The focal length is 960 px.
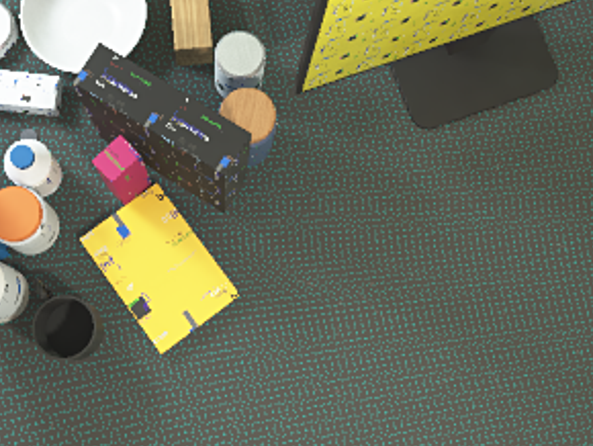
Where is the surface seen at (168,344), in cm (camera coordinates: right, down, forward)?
(-16.9, 16.0, 126.7)

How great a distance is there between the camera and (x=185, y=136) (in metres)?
1.05

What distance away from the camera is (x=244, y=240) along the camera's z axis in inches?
51.66

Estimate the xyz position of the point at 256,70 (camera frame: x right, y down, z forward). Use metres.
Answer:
(-0.051, -0.196, 1.224)

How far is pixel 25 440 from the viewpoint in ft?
4.10

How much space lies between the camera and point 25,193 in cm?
117.1

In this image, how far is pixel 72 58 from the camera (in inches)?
51.87

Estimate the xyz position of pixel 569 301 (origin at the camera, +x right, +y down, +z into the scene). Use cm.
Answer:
(36.4, 10.4, 133.5)

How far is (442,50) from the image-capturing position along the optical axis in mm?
1364

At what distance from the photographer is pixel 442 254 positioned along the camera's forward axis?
1.33 metres

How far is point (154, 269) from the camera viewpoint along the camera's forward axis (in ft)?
4.20

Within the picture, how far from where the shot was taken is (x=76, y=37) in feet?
4.37
